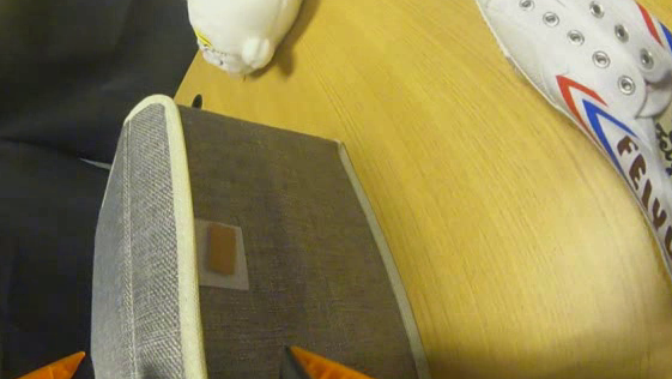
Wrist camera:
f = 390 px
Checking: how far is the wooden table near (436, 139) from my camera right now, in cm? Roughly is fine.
Looks like 29 centimetres.
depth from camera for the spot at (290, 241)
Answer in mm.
Roughly 241 millimetres from the viewpoint.
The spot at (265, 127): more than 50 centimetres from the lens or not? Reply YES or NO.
NO.
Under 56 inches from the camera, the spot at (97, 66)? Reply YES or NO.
YES.
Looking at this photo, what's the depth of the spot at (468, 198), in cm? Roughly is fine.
I'd estimate 26 centimetres.
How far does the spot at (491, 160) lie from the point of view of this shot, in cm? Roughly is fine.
25 centimetres or so.
